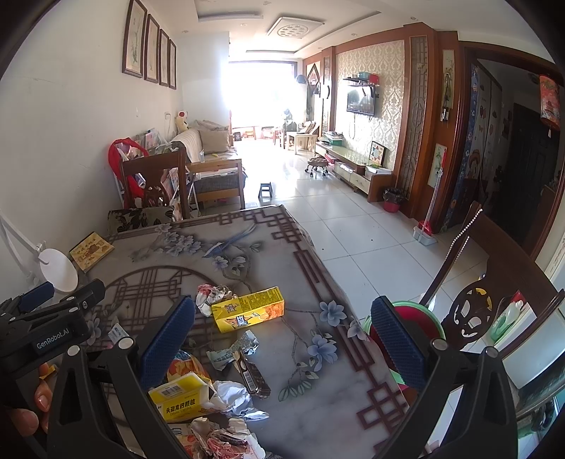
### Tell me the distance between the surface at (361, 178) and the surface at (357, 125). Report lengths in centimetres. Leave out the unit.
112

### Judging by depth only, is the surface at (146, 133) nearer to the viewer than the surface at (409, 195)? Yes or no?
yes

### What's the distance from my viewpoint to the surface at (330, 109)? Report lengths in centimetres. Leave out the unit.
359

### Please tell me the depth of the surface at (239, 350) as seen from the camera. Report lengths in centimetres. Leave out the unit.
32

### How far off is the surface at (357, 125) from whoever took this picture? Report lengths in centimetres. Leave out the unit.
306

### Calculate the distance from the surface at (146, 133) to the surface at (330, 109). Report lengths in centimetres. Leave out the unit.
343

